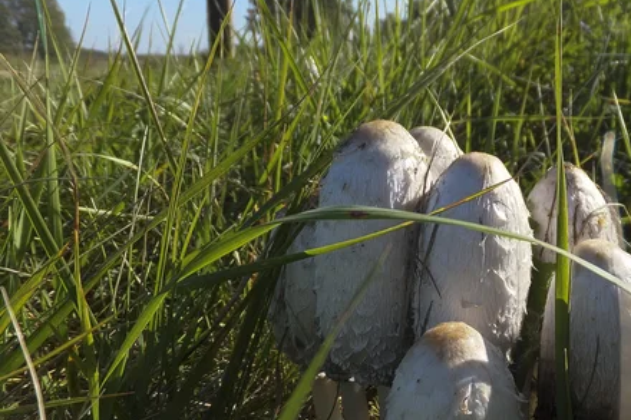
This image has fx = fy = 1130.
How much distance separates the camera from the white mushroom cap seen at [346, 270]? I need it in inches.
17.1

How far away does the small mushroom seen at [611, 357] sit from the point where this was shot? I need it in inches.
16.1

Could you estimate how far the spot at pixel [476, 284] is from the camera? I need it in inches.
16.7

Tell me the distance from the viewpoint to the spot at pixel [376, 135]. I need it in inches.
17.2

